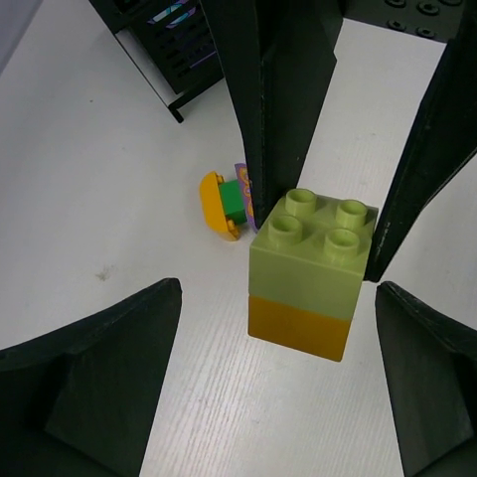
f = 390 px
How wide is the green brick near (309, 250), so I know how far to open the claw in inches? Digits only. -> 1.2
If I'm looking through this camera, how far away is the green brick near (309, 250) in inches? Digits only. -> 4.1
